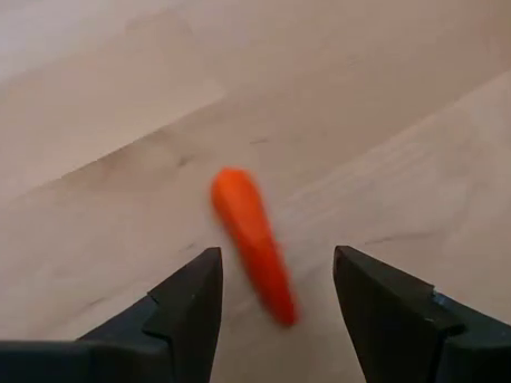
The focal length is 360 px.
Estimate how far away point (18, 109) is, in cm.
13.3
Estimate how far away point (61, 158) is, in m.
0.129
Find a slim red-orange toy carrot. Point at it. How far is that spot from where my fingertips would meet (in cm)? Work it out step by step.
Where the fingertips would meet: pixel (276, 267), depth ≈ 11.0 cm
Slim red-orange toy carrot: pixel (235, 193), depth ≈ 12.4 cm
Ahead = object depth − fingertip depth = 12.4 − 11.0 = 1.4 cm
Right of the fingertips ≈ -1.2 cm
Down from the fingertips ≈ -2.3 cm
Straight-line distance = √(ahead² + right² + down²) = √(1.4² + (-1.2)² + (-2.3)²) = 2.9 cm
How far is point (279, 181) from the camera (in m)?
0.135
